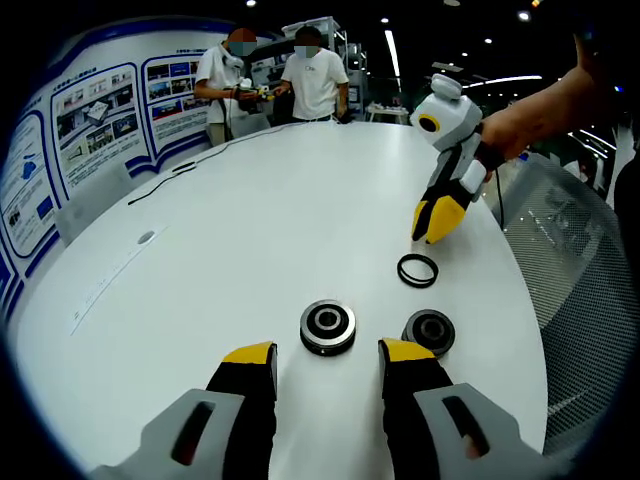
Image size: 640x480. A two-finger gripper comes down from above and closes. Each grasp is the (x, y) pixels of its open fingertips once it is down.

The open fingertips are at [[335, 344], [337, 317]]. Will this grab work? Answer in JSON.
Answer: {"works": false, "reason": "too_narrow"}

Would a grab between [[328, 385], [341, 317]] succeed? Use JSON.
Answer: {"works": false, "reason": "finger_hits_object"}

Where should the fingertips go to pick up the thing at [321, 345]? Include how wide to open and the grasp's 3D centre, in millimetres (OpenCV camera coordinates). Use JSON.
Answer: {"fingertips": [[287, 332], [367, 325]], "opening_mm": 65, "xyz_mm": [3, 68, 159]}

